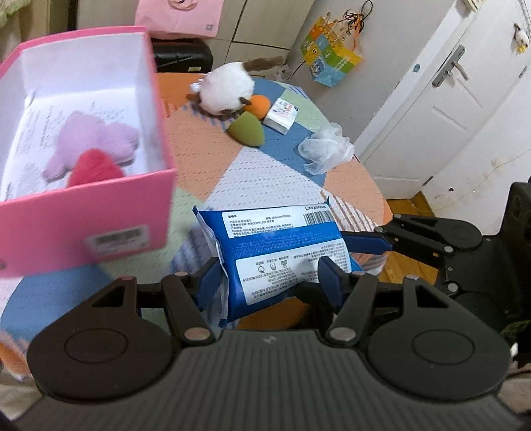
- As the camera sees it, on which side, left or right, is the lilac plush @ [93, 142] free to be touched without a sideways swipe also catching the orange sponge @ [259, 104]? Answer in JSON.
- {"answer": "left"}
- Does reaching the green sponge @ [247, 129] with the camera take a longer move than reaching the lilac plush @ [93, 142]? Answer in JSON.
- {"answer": "yes"}
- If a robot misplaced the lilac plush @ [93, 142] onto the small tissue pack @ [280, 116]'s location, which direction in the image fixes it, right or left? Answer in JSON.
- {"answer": "left"}
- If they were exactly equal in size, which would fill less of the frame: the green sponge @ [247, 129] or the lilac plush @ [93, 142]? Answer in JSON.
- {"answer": "the green sponge"}
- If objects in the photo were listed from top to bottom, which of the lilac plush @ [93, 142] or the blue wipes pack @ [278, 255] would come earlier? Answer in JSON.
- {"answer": "the lilac plush"}
